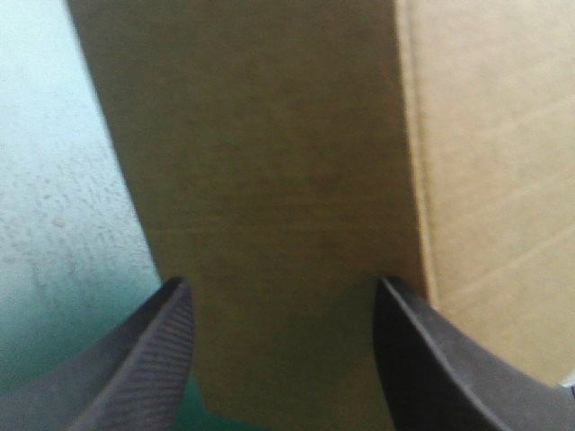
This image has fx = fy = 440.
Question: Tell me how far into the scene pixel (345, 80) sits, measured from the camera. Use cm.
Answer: 10.6 cm

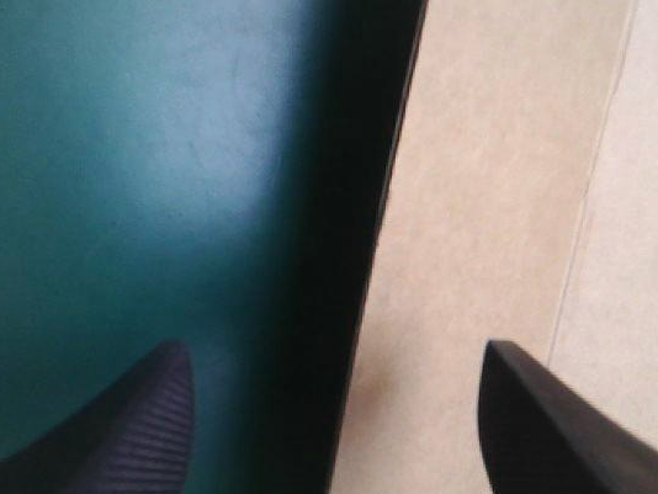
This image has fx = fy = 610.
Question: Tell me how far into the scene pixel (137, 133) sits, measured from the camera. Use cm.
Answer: 14.7 cm

